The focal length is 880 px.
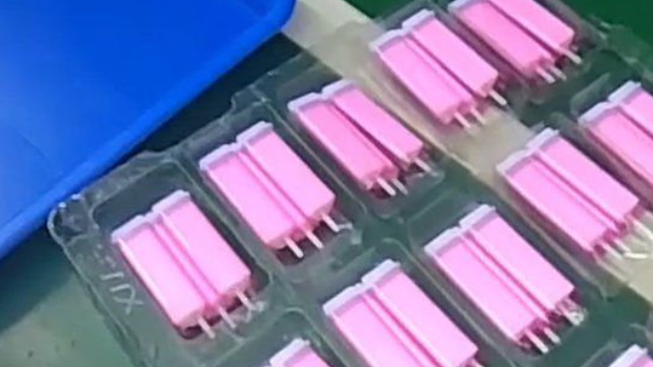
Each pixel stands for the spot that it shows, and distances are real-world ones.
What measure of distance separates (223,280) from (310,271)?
0.039 metres

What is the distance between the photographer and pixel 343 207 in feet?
1.363

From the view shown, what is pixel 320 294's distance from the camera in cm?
39.7

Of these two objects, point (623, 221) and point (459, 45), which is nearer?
point (623, 221)

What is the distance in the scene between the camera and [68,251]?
406mm

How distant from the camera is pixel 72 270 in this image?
0.409 m

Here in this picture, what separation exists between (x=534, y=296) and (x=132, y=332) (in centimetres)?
17.4

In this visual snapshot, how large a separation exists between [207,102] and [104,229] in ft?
0.260

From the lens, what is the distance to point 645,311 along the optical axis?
37.3cm

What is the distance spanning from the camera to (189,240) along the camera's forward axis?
0.417 m

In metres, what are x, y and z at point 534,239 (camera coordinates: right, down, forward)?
(0.095, 0.026, 0.398)

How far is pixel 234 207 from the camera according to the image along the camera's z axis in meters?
0.424

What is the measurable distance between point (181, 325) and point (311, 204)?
3.20 inches

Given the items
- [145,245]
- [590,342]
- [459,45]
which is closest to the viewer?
[590,342]

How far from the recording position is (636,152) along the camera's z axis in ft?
1.383

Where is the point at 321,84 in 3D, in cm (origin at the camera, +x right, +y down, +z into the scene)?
(-0.2, -5.1, 45.5)

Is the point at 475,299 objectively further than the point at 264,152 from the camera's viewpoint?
No

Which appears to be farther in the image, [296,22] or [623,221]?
[296,22]

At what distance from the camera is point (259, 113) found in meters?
0.445

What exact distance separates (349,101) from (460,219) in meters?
0.092

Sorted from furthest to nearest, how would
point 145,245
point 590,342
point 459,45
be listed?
point 459,45 → point 145,245 → point 590,342

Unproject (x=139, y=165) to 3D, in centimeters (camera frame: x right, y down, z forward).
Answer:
(-8.9, -0.9, 43.1)
